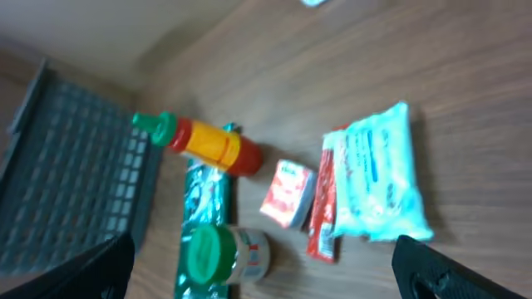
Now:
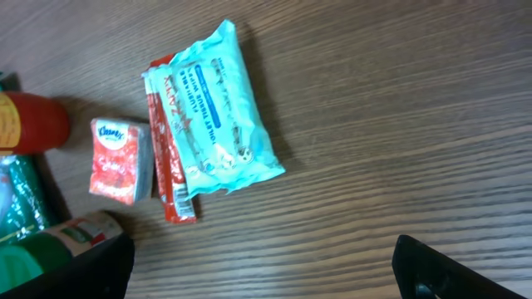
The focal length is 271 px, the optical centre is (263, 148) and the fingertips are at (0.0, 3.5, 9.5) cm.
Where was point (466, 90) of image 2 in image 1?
out of view
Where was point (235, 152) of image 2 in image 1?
[386, 204]
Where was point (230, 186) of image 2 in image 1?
[373, 235]
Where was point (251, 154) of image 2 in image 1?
[400, 208]
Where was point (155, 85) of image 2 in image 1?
[332, 142]
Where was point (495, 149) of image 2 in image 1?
out of view
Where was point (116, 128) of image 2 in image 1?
[294, 168]
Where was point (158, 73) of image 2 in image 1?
[336, 134]
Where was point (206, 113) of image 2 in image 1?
[367, 168]
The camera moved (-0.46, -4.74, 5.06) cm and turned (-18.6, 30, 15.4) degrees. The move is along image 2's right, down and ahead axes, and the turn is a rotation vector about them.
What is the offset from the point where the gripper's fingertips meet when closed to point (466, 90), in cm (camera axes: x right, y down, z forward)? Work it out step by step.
In image 1: out of view, so can't triangulate
Estimated depth ≈ 18.3 cm
Right of the camera ≈ 13.9 cm
Down from the camera ≈ -4.0 cm
Offset = (right, down, depth) - fingertips = (13.9, -4.0, 18.3) - (0.0, 3.5, 9.5) = (13.9, -7.5, 8.8) cm
Between the fingers? no
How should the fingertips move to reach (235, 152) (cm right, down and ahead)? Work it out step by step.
In image 1: (386, 204)
Lens distortion: small
Corrected for the turn = (386, 204) rotated by (18.6, -30, -15.4) degrees = (235, 100)
Disparity in y = 100 - 152 = -52 px
Pixels from centre = 100 - 148 = -48 px
Depth = (focal length · move down - pixels from centre · move ahead) / disparity = (271 · (-4.74) - (-48) · 5.06) / (-52) = (-1284.54 - (-242.88)) / (-52) = -1041.66 / (-52) = 20.0 cm
Right of the camera = (x - centre x) · depth / focal length = (235 - 263) · 20.0 / 271 = -2.1 cm
Down from the camera = (y - centre y) · depth / focal length = (152 - 148) · 20.0 / 271 = 0.3 cm
Offset = (right, down, depth) - fingertips = (-2.1, 0.3, 20.0) - (0.0, 3.5, 9.5) = (-2.1, -3.2, 10.5) cm
Between the fingers? no
